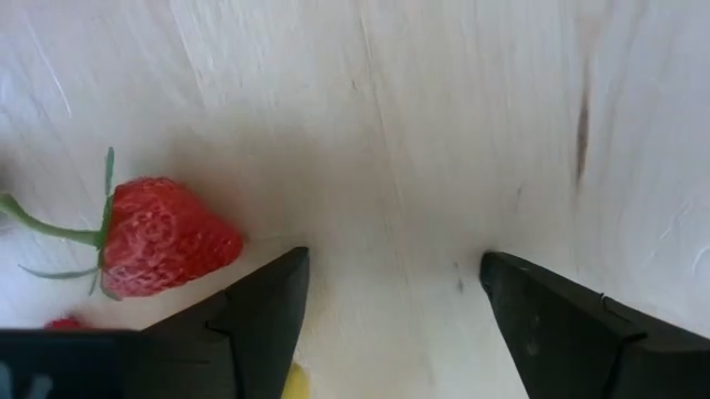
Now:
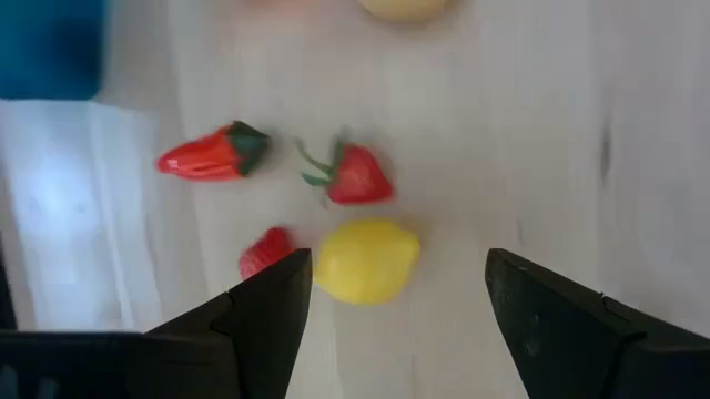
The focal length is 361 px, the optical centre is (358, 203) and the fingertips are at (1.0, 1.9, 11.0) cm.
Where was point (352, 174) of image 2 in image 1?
[141, 244]
